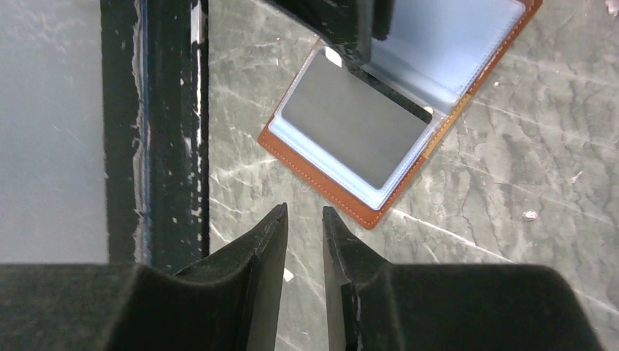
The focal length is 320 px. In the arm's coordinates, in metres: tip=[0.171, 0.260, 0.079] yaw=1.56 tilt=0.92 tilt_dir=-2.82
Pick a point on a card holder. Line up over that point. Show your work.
Card holder: at (439, 78)
Where the gripper would land: (344, 201)
Gap right in the image ≈ 0.057 m
Gap up in the image ≈ 0.074 m
Image right, in the arm's axes = (cos(yaw), sin(yaw)) = (cos(1.56), sin(1.56)) = (0.011, 1.000)
Image up, in the arm's axes = (-sin(yaw), cos(yaw)) = (-1.000, 0.011)
Move = gap right · image right + gap up · image up = 0.057 · (0.011, 1.000) + 0.074 · (-1.000, 0.011) = (-0.073, 0.058) m
Target = tip + move = (0.171, 0.260) + (-0.073, 0.058) = (0.098, 0.318) m
Length of the move = √((-0.073)² + 0.058²) = 0.093 m
Lined up before the move (within 0.02 m)? 0.093 ≥ 0.02, so no
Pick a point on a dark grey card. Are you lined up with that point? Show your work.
Dark grey card: at (360, 126)
Where the gripper would land: (344, 201)
Gap right in the image ≈ 0.009 m
Gap up in the image ≈ 0.048 m
Image right, in the arm's axes = (cos(yaw), sin(yaw)) = (cos(1.56), sin(1.56)) = (0.011, 1.000)
Image up, in the arm's axes = (-sin(yaw), cos(yaw)) = (-1.000, 0.011)
Move = gap right · image right + gap up · image up = 0.009 · (0.011, 1.000) + 0.048 · (-1.000, 0.011) = (-0.048, 0.010) m
Target = tip + move = (0.171, 0.260) + (-0.048, 0.010) = (0.123, 0.270) m
Length of the move = √((-0.048)² + 0.010²) = 0.049 m
Lined up (within 0.02 m)? 0.049 ≥ 0.02, so no
